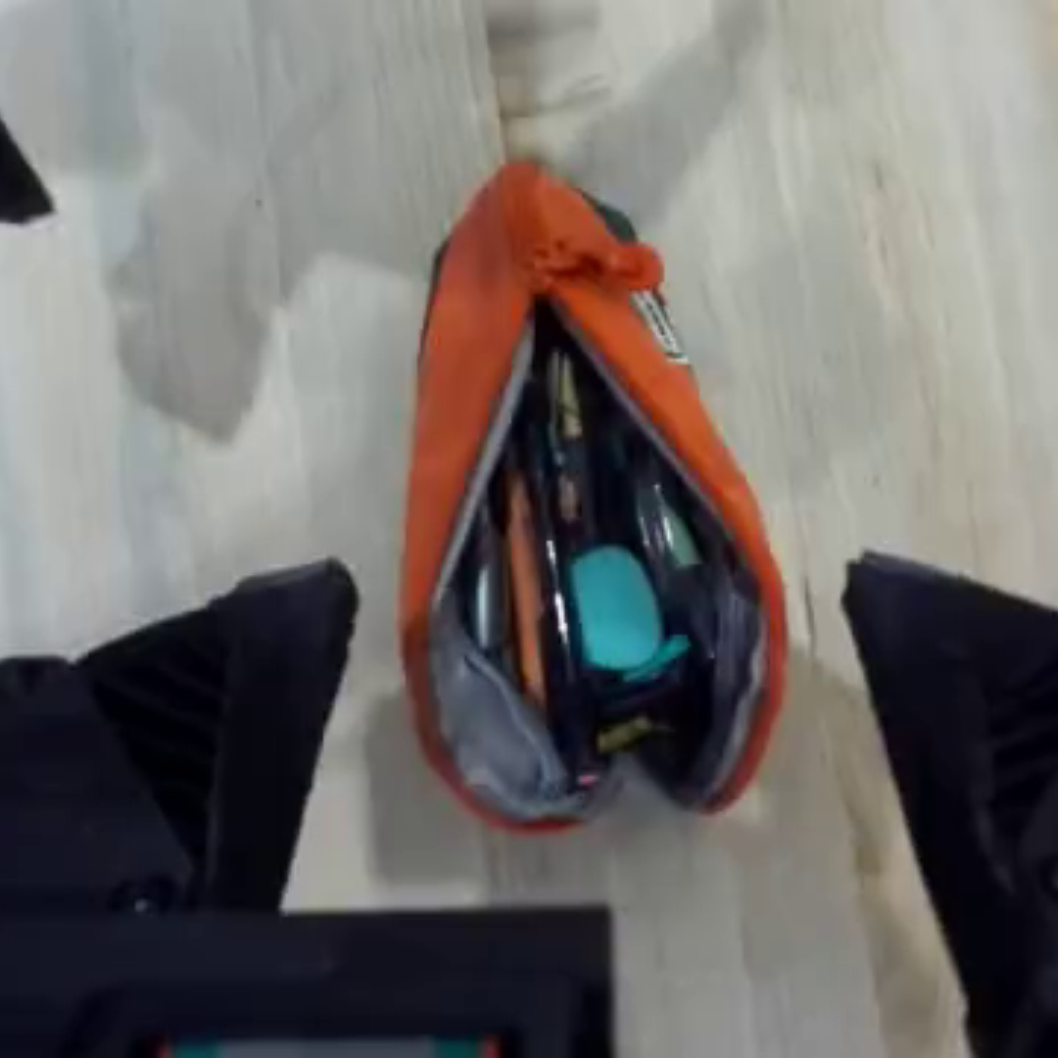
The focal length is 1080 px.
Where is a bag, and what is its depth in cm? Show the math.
Location: (592, 592)
Opposite edges: (542, 172), (611, 788)
Apparent span = √((611 − 542)² + (788 − 172)²) = 620 px
True span ≈ 21.3 cm
Distance = focal length × true span ÷ apparent span = 1080 × 21.3 ÷ 620 = 37.1 cm
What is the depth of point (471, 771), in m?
0.326
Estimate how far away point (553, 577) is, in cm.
36.7
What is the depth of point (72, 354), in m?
0.408
